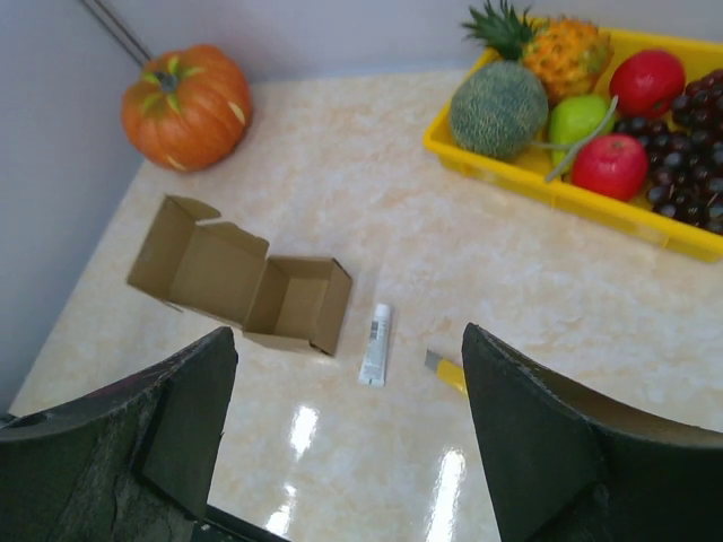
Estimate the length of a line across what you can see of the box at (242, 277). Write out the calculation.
Actual size ≈ 24.6 cm
Edge pixels: (147, 237), (341, 320)
Size in pixels = √((341 - 147)² + (320 - 237)²) = 211 px
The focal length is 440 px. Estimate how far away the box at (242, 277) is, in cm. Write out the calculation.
Distance = focal length · actual size / size in pixels = 440 · 24.6 / 211 = 51.3 cm
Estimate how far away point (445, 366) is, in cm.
50.0
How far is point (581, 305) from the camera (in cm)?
48.9
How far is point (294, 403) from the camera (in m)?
0.556
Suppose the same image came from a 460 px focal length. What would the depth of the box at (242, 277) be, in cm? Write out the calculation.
Distance = focal length · actual size / size in pixels = 460 · 24.6 / 211 = 53.6 cm
